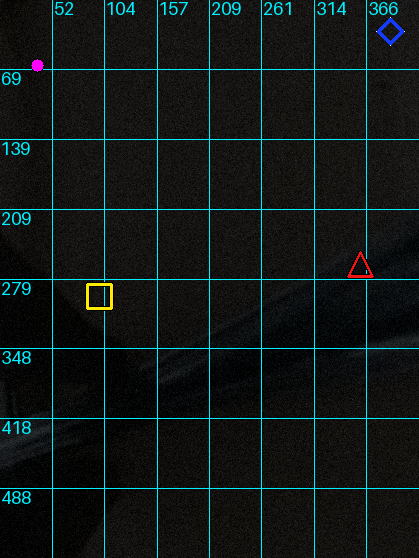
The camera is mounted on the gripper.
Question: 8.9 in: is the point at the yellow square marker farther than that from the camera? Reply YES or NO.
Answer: NO

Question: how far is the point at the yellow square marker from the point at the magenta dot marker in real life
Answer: 1.5 in

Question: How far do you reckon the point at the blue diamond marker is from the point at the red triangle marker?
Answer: 1.1 in

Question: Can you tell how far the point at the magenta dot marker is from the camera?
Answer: 4.2 in

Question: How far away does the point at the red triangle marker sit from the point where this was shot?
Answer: 3.3 in

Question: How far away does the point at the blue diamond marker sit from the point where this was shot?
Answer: 3.4 in

